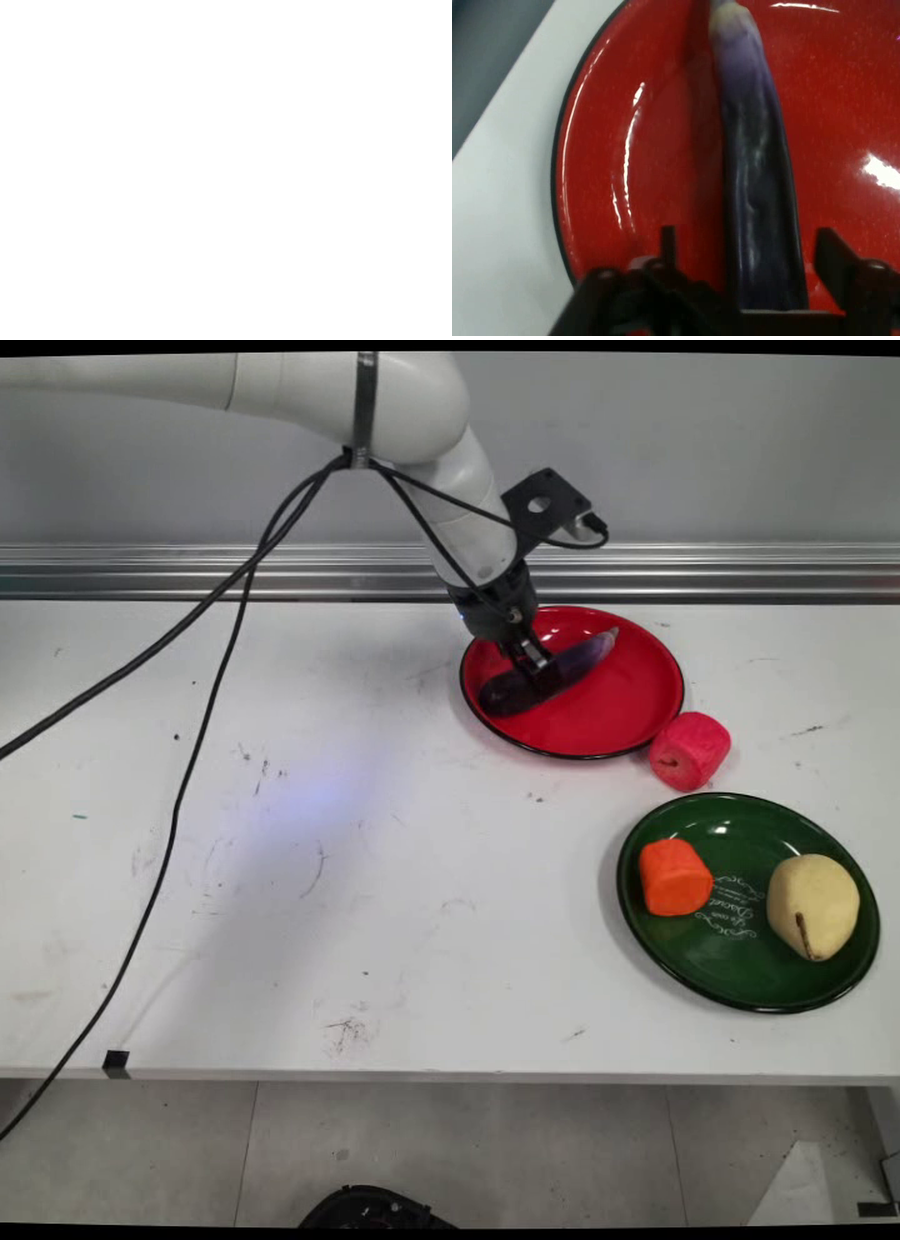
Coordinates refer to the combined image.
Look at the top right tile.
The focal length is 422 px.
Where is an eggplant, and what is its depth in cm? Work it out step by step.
Position in the image: (759, 210)
Edge pixels: (723, 158), (788, 151)
Apparent span = sqrt((788 - 723)**2 + (158 - 151)**2) = 65 px
Real span ~ 3.2 cm
Distance from the camera = focal length * real span / apparent span = 422 * 3.2 / 65 = 20.8 cm
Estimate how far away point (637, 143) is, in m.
0.238
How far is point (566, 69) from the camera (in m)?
0.250
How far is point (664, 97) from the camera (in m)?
0.240
